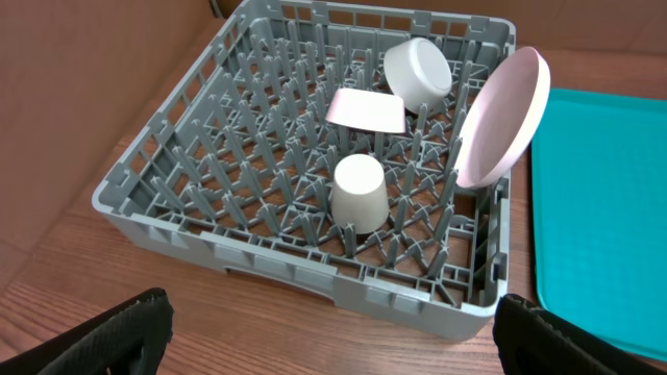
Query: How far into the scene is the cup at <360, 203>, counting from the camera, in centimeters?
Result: 39.0 cm
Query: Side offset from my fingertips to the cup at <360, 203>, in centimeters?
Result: 2.9 cm to the right
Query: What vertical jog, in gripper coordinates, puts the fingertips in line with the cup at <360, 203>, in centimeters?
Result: 11.5 cm down
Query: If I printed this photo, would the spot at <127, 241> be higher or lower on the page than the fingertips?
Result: higher
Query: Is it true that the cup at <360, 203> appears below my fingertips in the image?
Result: no
